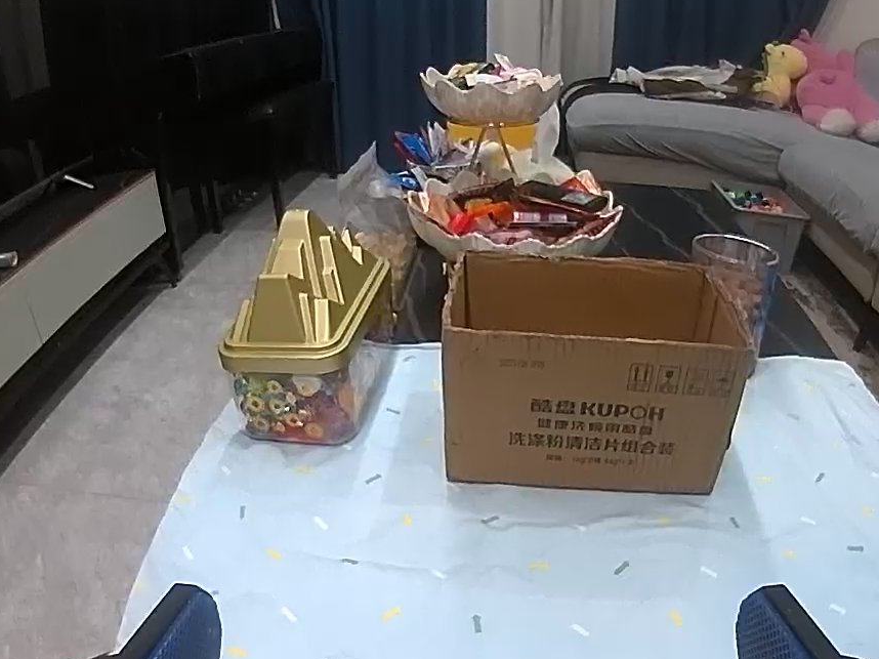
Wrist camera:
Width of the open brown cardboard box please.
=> 23.4 centimetres
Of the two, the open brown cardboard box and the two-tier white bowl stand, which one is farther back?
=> the two-tier white bowl stand
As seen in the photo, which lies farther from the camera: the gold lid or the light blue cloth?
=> the gold lid
